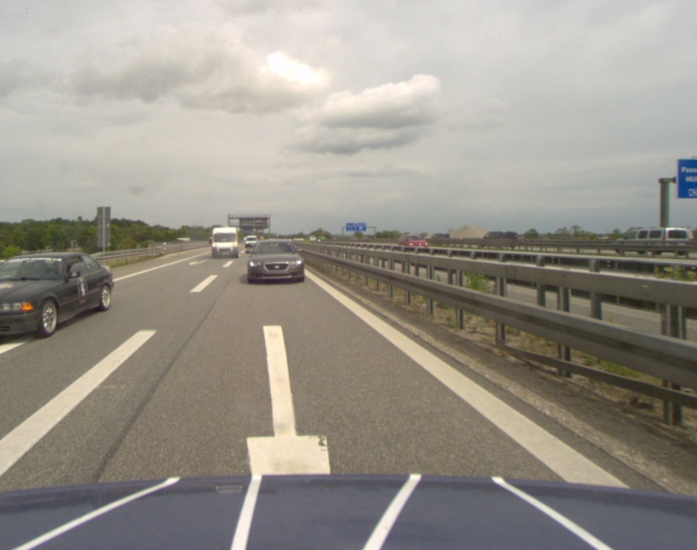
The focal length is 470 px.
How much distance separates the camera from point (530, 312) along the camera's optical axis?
11.3 m

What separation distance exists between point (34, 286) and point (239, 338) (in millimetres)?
3631

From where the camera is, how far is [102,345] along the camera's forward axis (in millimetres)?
6892

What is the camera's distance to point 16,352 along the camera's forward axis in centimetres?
639

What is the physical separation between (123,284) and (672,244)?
27.0 meters

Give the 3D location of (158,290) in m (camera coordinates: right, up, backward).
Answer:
(-6.16, -0.54, -14.18)

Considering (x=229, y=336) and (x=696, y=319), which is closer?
(x=696, y=319)

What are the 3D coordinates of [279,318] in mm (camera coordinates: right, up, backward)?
(-1505, -890, -9567)

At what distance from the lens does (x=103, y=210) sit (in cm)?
2673

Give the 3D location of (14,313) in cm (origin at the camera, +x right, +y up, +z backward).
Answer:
(-505, -61, -626)

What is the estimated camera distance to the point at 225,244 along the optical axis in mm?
34269

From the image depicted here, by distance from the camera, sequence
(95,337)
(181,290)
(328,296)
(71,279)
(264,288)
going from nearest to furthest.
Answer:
(95,337) → (71,279) → (328,296) → (181,290) → (264,288)

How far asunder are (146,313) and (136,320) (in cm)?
100

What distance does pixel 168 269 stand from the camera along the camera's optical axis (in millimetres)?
23339

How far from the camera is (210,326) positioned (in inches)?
337

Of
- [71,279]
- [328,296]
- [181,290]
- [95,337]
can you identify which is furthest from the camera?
[181,290]

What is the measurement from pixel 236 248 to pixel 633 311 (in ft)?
105

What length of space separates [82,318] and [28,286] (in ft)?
7.15

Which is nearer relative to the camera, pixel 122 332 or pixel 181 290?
pixel 122 332

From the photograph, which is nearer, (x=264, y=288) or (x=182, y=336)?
(x=182, y=336)

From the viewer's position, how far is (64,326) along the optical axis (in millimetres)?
7371

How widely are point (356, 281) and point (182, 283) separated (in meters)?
6.27

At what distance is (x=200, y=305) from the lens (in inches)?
440
